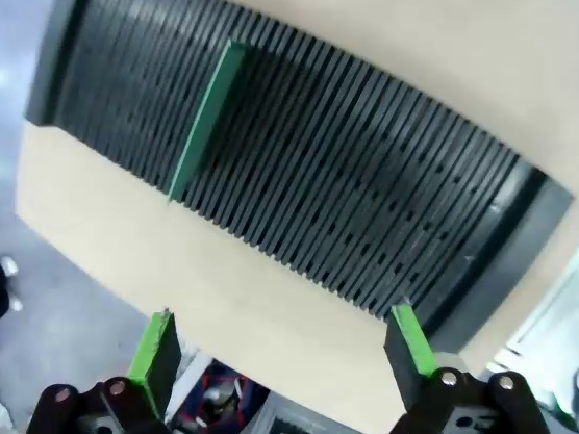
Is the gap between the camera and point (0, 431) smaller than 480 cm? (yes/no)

Yes

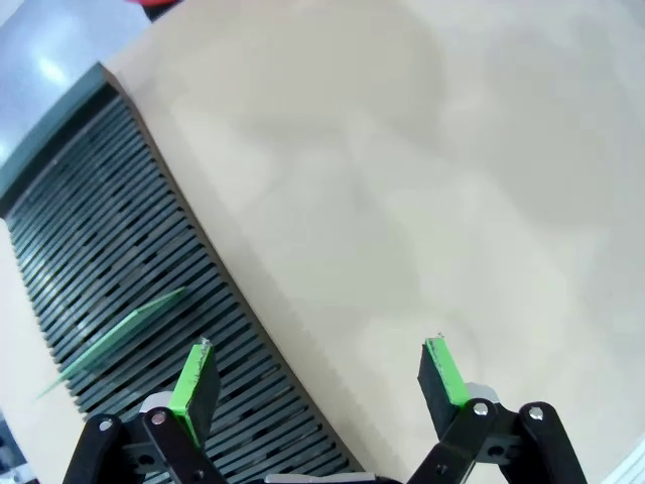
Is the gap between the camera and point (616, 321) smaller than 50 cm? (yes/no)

Yes

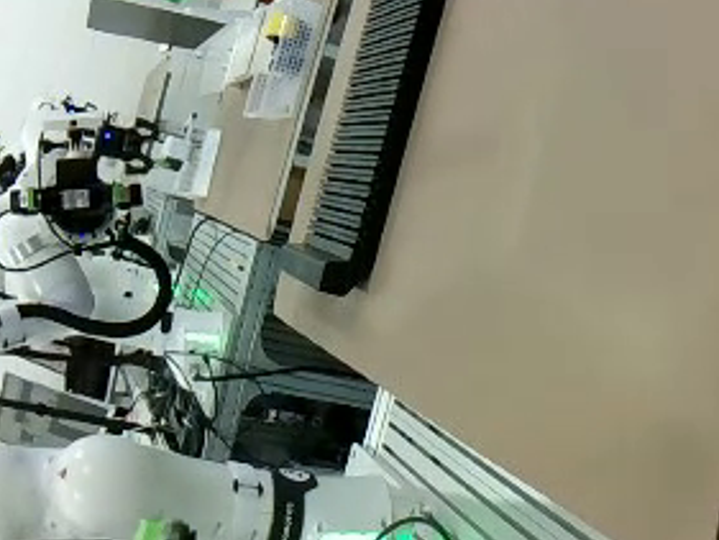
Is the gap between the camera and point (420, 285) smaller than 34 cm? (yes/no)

No

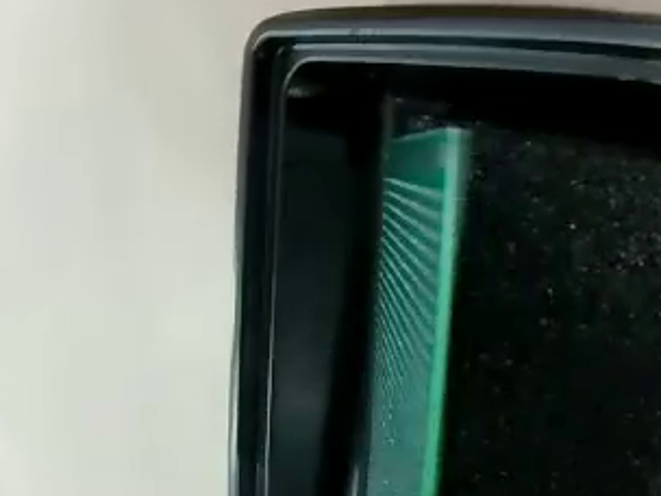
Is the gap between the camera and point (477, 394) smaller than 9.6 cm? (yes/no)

No

